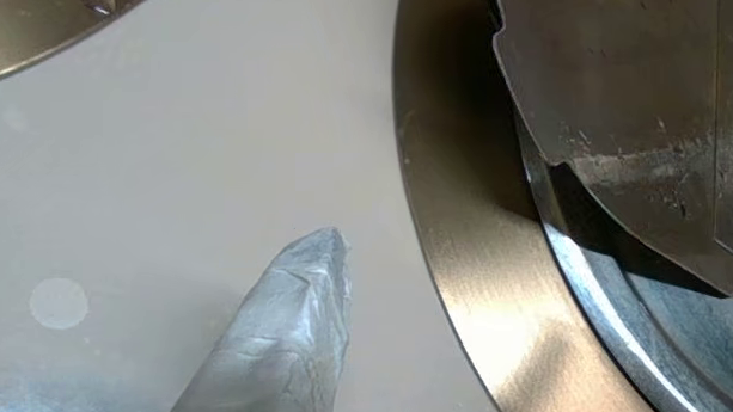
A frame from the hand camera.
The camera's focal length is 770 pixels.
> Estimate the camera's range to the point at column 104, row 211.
I'd estimate 16.7 centimeters.
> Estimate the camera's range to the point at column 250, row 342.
I'd estimate 9.4 centimeters.
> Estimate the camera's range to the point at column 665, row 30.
I'd estimate 21.1 centimeters.
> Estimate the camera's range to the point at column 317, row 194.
I'd estimate 18.2 centimeters.
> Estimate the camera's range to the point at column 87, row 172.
I'd estimate 16.9 centimeters.
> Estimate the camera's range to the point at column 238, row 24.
I'd estimate 19.0 centimeters.
